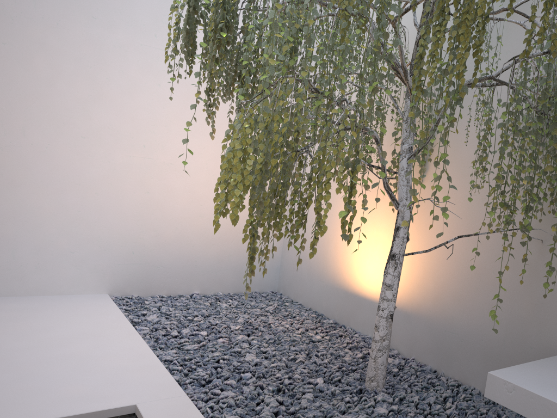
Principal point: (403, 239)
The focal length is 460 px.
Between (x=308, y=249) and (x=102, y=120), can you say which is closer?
(x=102, y=120)

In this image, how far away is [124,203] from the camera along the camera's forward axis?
12.1ft

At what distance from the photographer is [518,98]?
1668 millimetres

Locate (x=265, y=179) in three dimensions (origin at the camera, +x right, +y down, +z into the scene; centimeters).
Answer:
(-47, -20, 149)

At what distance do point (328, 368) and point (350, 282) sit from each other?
105 centimetres

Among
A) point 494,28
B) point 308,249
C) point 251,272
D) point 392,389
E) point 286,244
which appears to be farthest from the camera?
point 286,244

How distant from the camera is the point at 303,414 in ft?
7.08

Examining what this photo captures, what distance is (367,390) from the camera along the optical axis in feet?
8.29

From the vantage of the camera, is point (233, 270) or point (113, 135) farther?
point (233, 270)

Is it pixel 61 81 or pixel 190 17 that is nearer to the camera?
pixel 190 17

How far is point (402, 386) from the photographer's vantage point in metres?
2.66

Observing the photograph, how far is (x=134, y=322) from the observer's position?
125 inches

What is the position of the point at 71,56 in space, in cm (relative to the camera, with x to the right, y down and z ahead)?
(-247, -133, 333)

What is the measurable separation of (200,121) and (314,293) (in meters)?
1.81

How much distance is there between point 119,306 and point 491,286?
9.32 feet

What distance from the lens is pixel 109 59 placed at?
11.4ft

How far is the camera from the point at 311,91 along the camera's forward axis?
5.61 ft

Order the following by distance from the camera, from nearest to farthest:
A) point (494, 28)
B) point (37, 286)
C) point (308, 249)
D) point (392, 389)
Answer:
point (392, 389) → point (494, 28) → point (37, 286) → point (308, 249)

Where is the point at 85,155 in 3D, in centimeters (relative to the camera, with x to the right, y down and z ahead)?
(-245, -64, 347)

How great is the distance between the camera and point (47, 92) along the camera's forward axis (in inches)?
129

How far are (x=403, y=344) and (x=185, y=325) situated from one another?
5.08ft

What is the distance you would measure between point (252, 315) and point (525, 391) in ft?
8.51

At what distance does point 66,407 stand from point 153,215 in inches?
89.0
